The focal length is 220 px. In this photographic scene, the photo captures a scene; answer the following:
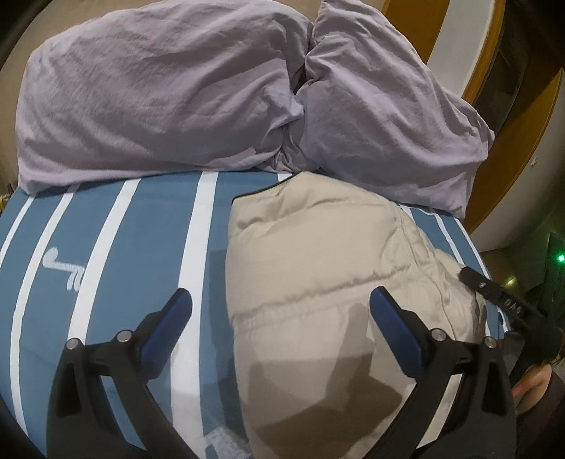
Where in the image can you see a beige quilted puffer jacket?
(317, 268)

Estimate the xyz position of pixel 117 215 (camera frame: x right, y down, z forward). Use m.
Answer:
(-0.230, -0.021, 0.240)

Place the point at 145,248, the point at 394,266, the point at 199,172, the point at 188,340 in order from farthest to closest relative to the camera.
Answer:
the point at 199,172 > the point at 145,248 > the point at 188,340 > the point at 394,266

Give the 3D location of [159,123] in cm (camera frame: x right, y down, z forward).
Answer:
(-17.1, -15.0, 24.3)

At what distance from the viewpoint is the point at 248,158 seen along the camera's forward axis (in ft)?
1.132

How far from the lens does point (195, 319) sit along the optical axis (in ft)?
0.629

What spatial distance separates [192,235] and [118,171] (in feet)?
0.602

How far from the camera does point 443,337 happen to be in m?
0.060

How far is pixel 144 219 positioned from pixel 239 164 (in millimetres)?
176

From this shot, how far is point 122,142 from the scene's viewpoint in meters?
0.238

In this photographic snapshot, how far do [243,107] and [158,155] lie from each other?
0.486ft

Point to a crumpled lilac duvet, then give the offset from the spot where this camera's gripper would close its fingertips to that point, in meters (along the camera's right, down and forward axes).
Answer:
(219, 92), offset (-0.087, -0.229, 0.123)

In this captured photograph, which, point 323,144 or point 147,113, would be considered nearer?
point 147,113

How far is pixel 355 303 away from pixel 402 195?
1.202 ft

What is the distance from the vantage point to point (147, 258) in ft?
0.712

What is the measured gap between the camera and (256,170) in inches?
14.37

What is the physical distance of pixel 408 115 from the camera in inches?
11.31

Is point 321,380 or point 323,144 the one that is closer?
point 321,380

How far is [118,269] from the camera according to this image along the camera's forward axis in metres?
0.197
